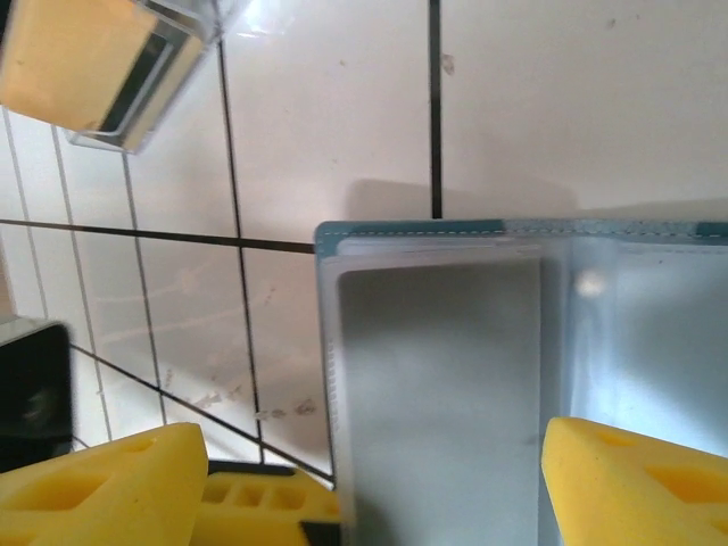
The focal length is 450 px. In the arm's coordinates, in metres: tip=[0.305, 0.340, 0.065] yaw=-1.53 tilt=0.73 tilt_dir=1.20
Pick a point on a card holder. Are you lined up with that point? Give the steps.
Card holder: pixel (471, 332)
Going straight down, the gripper lands at: (447, 392)
Gap right in the image ≈ 0.004 m
Gap up in the image ≈ 0.015 m
Image right, in the arm's axes = (cos(yaw), sin(yaw)) = (cos(-1.53), sin(-1.53)) = (0.041, -0.999)
Image up, in the arm's axes = (-sin(yaw), cos(yaw)) = (0.999, 0.041)
Move = gap right × image right + gap up × image up = 0.004 × (0.041, -0.999) + 0.015 × (0.999, 0.041) = (0.015, -0.003) m
Target = tip + move = (0.305, 0.340) + (0.015, -0.003) = (0.320, 0.337) m
Distance to move = √(0.015² + (-0.003)²) = 0.015 m
Lined up (within 0.02 m)? 0.015 < 0.02, so yes
